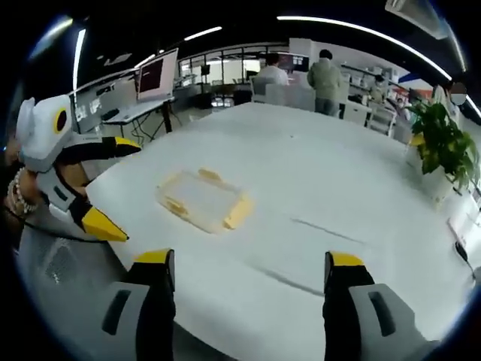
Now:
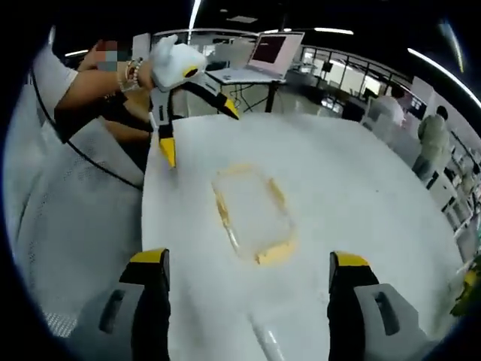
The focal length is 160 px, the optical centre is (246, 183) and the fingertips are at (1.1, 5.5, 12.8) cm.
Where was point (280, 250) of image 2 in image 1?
[240, 207]
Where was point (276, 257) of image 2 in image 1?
[240, 216]
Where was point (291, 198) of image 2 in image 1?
[226, 175]
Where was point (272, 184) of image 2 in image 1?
[204, 171]
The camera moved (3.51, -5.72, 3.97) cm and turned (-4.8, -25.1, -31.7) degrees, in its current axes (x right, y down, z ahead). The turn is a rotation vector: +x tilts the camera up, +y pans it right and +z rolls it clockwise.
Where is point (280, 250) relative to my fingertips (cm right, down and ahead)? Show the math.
Same point in image 1: (240, 207)
Lens distortion: too large to triangulate
Depth: about 21.5 cm
Right of the camera: about 5.0 cm
Down from the camera: about 9.8 cm
Offset = (right, down, depth) - fingertips = (5.0, 9.8, 21.5) - (1.1, 5.5, 12.8) = (3.9, 4.3, 8.7) cm
Would closing now pinch that exact spot? no
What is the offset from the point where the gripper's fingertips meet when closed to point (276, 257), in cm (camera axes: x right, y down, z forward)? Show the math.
Same point in image 1: (240, 216)
Lens distortion: too large to triangulate
Depth: about 21.4 cm
Right of the camera: about 4.4 cm
Down from the camera: about 10.9 cm
Offset = (right, down, depth) - fingertips = (4.4, 10.9, 21.4) - (1.1, 5.5, 12.8) = (3.3, 5.4, 8.6) cm
Would closing now pinch that exact spot? no
